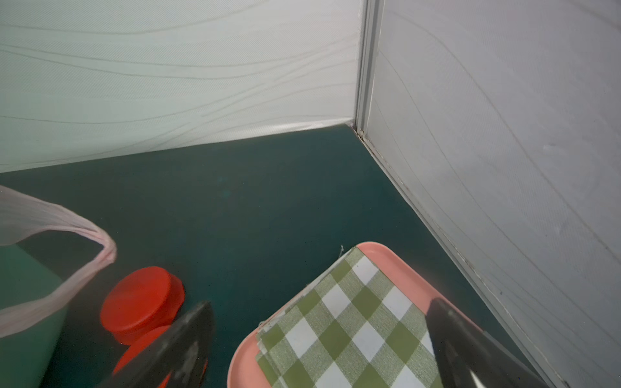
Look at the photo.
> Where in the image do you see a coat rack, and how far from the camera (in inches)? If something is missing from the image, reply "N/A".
N/A
